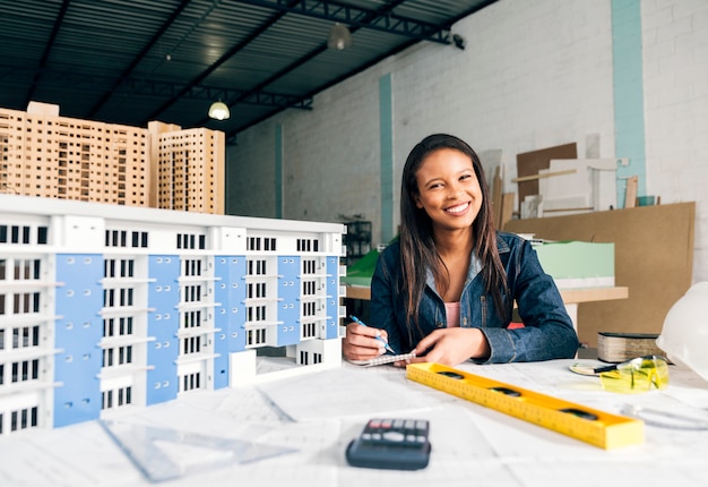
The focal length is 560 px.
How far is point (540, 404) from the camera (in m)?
0.907
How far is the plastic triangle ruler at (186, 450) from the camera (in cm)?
77.4
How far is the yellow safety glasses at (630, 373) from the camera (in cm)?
113.9
